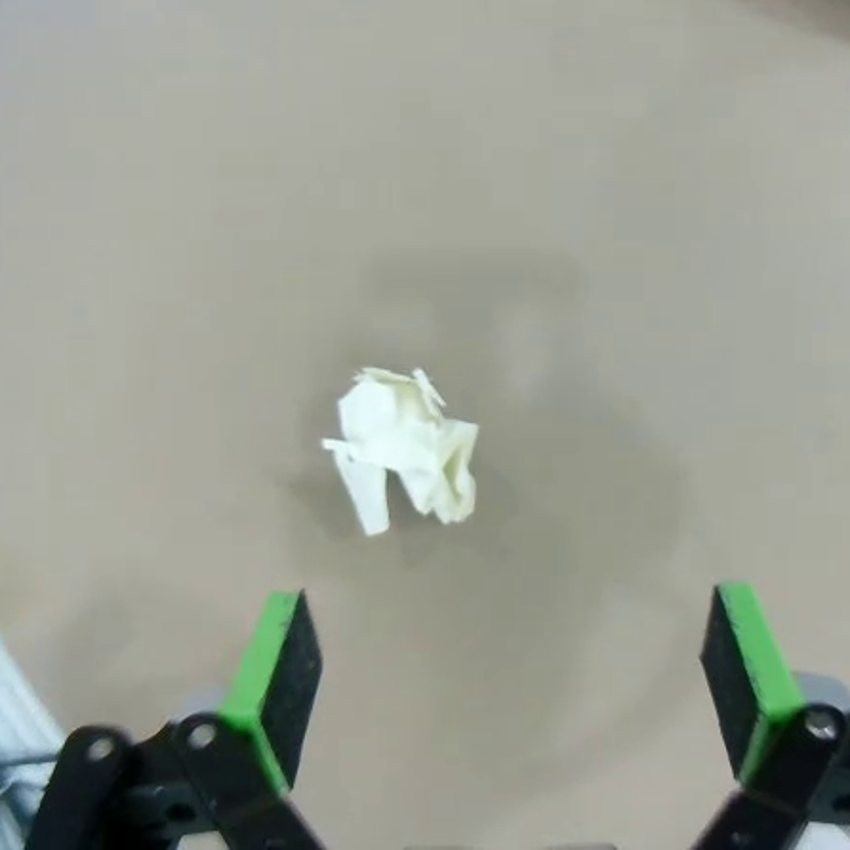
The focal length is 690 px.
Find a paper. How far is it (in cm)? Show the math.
Location: (397, 431)
Edges: (328, 451), (471, 451)
Size in pixels = 471 − 328 = 143 px
Real size ≈ 5.0 cm
Depth = focal length × real size / size in pixels = 690 × 5.0 / 143 = 24.1 cm
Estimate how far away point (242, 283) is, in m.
0.26
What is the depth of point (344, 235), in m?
0.26
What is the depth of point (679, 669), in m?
0.29
